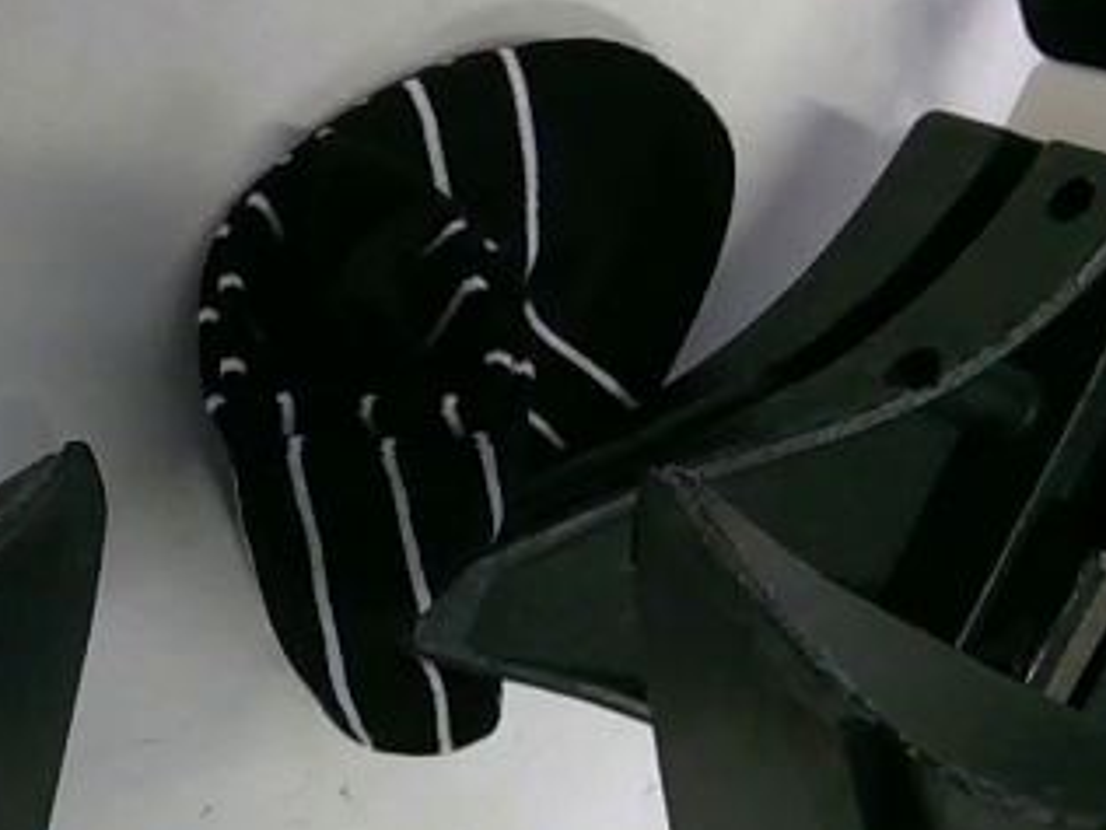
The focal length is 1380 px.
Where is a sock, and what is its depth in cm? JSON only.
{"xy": [449, 292], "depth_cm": 17.3}
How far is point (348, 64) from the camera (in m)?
0.176
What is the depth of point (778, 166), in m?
0.252
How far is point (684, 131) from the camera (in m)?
0.210
